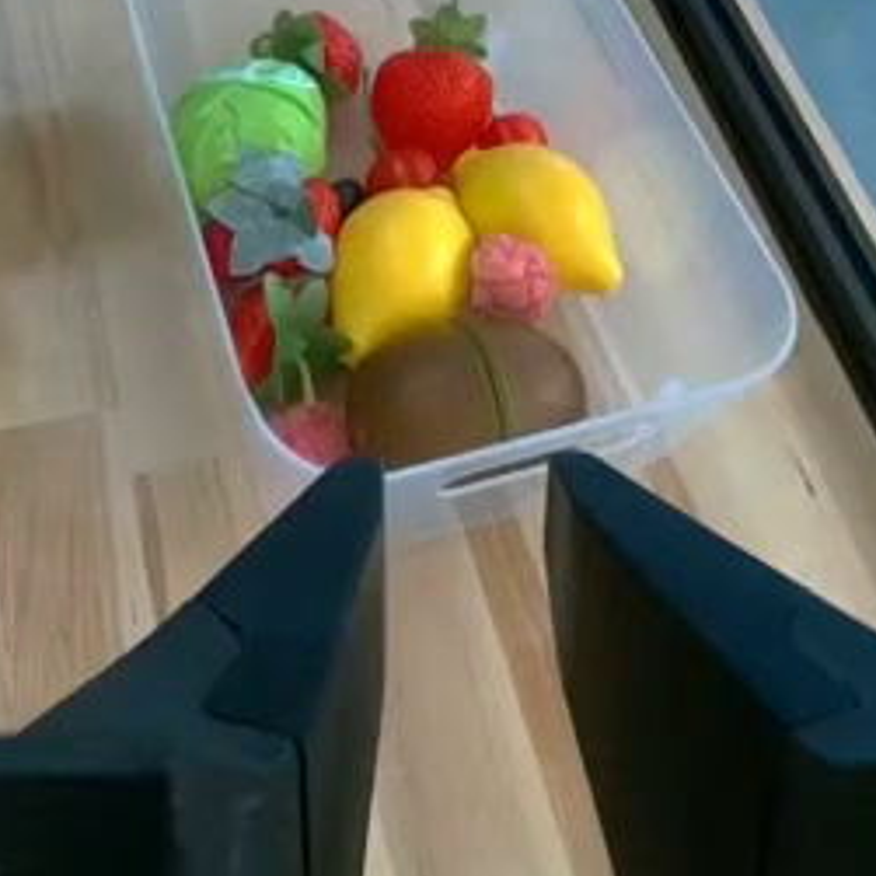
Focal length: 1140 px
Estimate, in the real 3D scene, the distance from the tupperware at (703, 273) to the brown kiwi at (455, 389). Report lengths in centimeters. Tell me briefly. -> Best guess: 8.7 centimeters.
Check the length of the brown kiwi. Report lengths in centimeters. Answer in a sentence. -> My estimate is 6.4 centimeters.
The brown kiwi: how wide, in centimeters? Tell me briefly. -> Probably around 3.6 centimeters.
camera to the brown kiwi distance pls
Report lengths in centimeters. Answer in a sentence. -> Its depth is about 29.8 centimeters.
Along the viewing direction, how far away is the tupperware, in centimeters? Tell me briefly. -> 33.0 centimeters from the camera.
